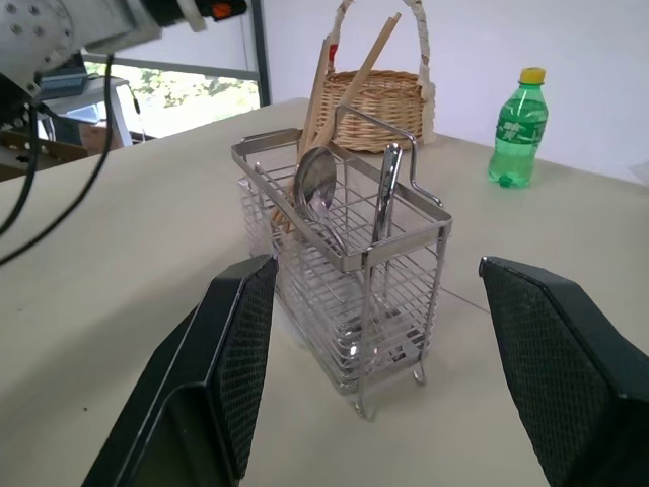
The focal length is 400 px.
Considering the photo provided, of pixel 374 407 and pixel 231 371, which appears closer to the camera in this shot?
pixel 231 371

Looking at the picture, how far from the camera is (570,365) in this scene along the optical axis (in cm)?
6.4

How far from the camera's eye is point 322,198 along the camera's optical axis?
0.27 m

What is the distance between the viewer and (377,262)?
0.23 meters

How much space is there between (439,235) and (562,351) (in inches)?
7.29

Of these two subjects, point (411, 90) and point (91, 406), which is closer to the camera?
point (91, 406)

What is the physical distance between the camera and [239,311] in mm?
71

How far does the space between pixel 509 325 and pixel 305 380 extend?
250 mm

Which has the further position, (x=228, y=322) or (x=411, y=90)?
(x=411, y=90)

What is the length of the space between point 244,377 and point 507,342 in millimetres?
56

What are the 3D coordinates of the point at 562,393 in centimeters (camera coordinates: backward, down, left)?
(-6.7, 2.5, -4.0)

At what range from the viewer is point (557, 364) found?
0.07m

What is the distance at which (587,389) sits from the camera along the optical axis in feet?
0.20

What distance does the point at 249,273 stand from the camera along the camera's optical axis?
81mm

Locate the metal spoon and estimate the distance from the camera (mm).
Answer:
(315,189), 265 mm

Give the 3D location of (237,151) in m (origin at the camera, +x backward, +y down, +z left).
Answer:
(-0.343, -0.079, 0.070)

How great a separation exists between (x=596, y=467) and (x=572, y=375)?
13mm

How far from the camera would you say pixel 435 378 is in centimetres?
30.9
